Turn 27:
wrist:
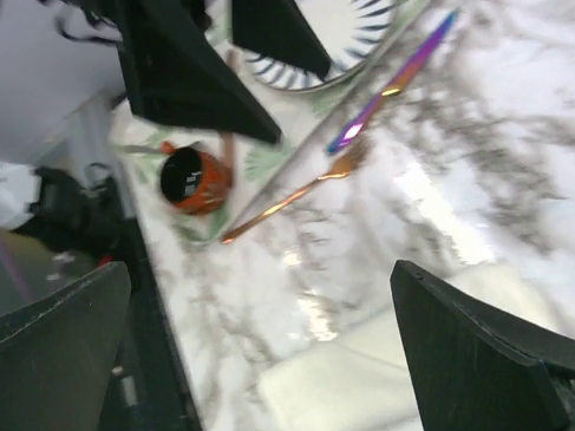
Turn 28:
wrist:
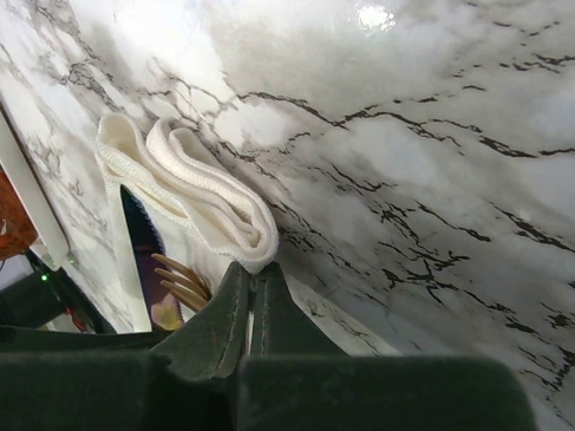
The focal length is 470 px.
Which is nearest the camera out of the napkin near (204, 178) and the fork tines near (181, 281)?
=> The napkin is in front.
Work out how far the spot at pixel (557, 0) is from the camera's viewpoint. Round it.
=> Looks like 6 cm.
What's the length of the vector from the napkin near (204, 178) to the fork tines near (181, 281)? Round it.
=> I get 6 cm.
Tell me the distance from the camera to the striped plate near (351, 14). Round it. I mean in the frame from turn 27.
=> Depth: 57 cm.
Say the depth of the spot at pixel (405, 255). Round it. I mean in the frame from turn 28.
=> It's roughly 11 cm from the lens.
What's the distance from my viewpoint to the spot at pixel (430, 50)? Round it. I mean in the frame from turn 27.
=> About 52 cm from the camera.
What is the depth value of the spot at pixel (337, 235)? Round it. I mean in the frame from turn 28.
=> About 13 cm from the camera.
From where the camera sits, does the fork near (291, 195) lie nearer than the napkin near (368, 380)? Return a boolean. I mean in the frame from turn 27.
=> False
